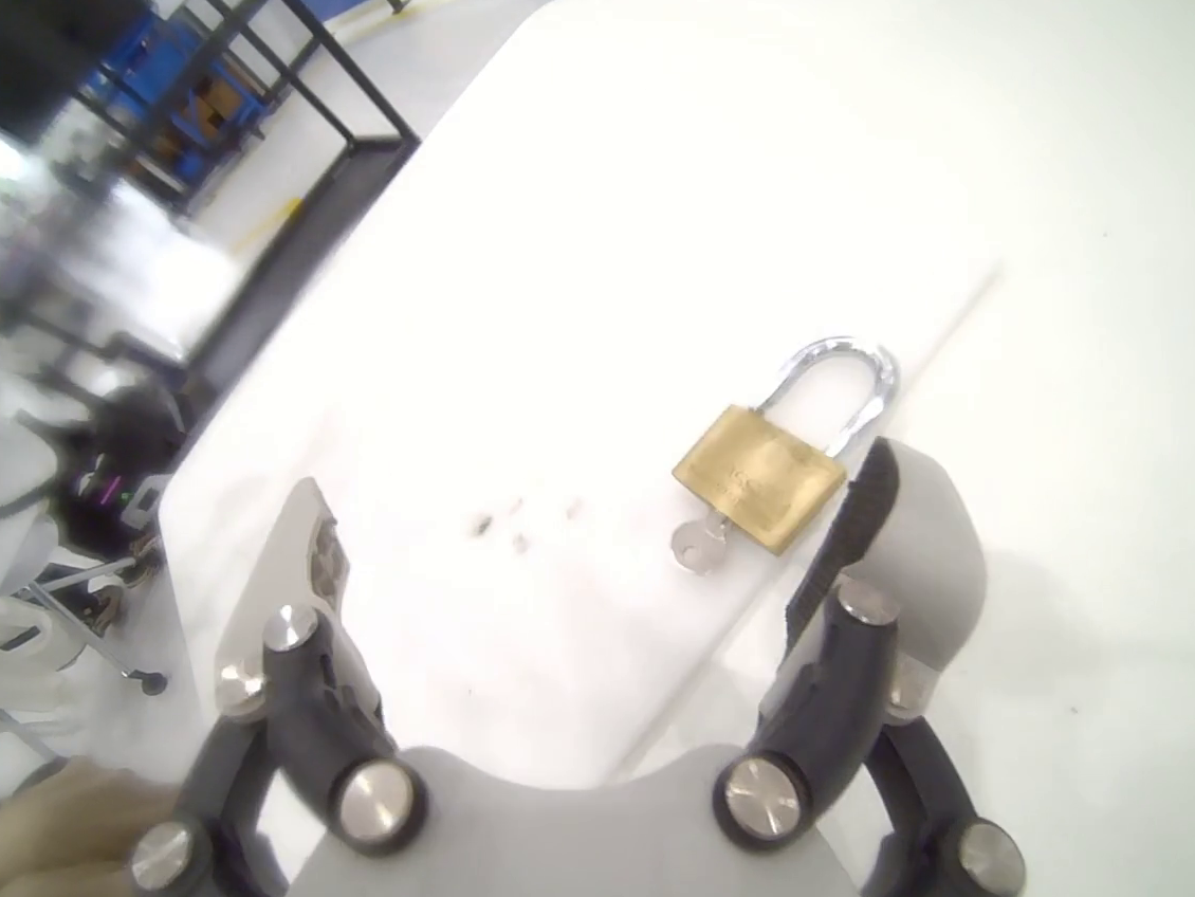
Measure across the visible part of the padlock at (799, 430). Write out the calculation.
Real size ≈ 10.3 cm
Endpoints: (680, 564), (876, 345)
Size in pixels = sqrt((876 - 680)^2 + (564 - 345)^2) = 294 px
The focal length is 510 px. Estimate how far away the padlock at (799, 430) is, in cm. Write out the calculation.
Distance = focal length * real size / size in pixels = 510 * 10.3 / 294 = 17.9 cm
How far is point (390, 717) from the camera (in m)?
0.217
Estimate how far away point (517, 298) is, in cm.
29.1
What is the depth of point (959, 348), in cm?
16.3
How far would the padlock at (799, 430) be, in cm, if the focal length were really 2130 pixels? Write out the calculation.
Distance = focal length * real size / size in pixels = 2130 * 10.3 / 294 = 74.6 cm
